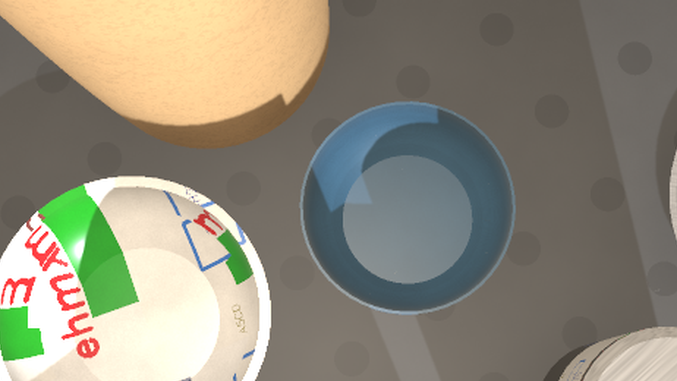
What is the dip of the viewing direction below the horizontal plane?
79°

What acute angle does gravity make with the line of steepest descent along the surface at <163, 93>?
1°

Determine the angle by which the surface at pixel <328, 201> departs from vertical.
39°

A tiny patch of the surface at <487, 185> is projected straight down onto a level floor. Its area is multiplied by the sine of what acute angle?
34°

